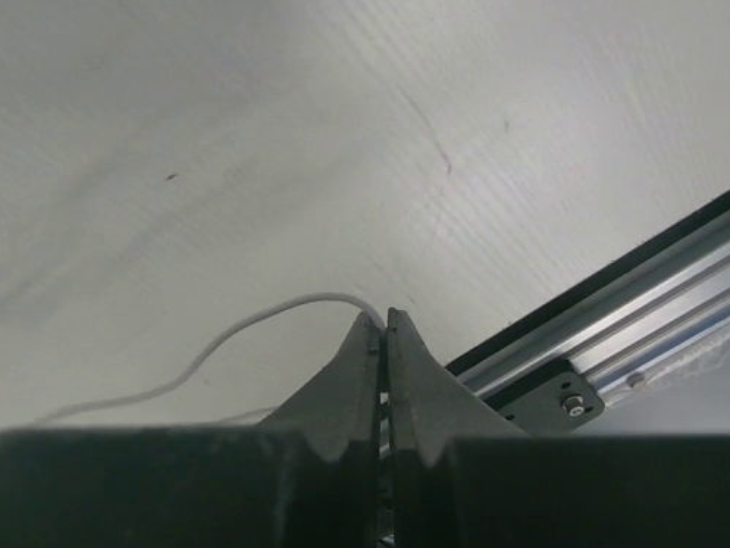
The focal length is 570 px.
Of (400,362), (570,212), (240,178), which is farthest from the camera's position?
(570,212)

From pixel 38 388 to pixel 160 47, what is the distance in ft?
0.581

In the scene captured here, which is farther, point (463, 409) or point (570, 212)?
point (570, 212)

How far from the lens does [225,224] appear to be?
228mm

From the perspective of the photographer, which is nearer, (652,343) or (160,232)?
(160,232)

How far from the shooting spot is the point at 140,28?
0.174 metres

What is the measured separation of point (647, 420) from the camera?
1.355 ft

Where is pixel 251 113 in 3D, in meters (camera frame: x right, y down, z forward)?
(-0.039, -0.056, 0.199)

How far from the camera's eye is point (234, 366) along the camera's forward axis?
28.6cm

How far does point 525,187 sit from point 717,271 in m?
0.149

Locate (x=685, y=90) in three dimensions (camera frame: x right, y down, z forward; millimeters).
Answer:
(131, -75, 225)

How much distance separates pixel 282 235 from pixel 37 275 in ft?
0.317

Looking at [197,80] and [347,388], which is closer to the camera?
[347,388]

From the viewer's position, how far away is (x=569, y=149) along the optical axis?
23.4 cm

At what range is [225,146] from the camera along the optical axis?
0.206 meters

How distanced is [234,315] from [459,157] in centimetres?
12.2

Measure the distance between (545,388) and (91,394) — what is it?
254 mm

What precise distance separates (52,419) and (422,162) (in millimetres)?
219

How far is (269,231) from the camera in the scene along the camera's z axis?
23.5cm

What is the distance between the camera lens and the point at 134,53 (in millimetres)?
179

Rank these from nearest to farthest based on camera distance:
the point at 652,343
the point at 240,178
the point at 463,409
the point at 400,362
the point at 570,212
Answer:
the point at 463,409, the point at 400,362, the point at 240,178, the point at 570,212, the point at 652,343

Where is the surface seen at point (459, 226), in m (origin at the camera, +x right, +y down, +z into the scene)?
(0.042, -0.021, 0.252)

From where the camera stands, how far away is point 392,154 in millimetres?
221
